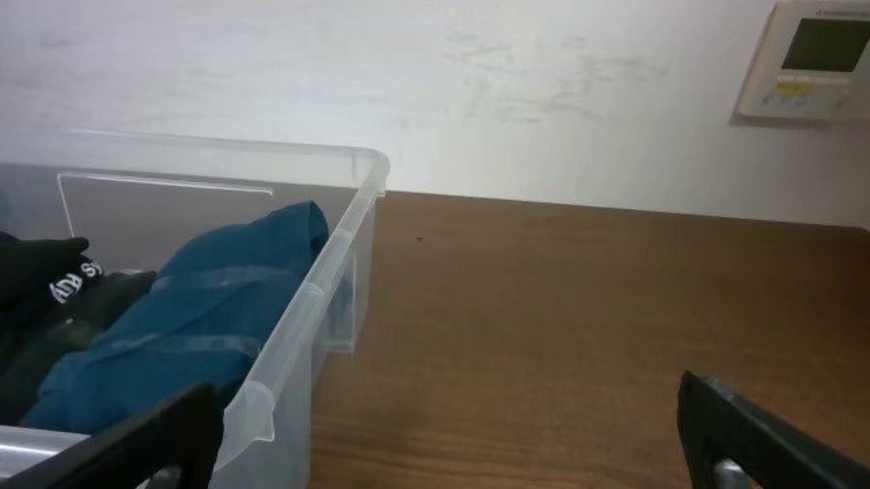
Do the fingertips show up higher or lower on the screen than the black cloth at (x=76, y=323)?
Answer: The fingertips are lower in the image.
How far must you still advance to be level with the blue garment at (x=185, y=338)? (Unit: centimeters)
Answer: 13.2 cm in the pointing direction.
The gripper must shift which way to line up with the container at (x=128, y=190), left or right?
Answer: Left for the container at (x=128, y=190).
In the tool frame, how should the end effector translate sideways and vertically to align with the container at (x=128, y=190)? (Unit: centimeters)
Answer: The alignment correction needed for the container at (x=128, y=190) in gripper coordinates is 26.3 cm to the left and 4.5 cm down.
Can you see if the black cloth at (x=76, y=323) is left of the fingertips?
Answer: Yes.
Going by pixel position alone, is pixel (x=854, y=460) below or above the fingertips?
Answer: Pixel (x=854, y=460) appears below the fingertips in the image.
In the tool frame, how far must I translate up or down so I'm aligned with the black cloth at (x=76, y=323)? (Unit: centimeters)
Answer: The TCP, moving up or down in the gripper's frame to center on the black cloth at (x=76, y=323), needs to go 9.9 cm down.
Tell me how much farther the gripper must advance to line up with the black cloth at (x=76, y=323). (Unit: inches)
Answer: I'd say 6.6 in.
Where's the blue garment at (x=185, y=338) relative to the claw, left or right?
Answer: Confirmed: left.
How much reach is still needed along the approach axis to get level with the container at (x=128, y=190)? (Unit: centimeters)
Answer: The container at (x=128, y=190): 28.8 cm.
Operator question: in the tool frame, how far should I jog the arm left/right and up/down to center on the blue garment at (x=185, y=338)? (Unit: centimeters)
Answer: Move 14.1 cm to the left and 8.3 cm down.
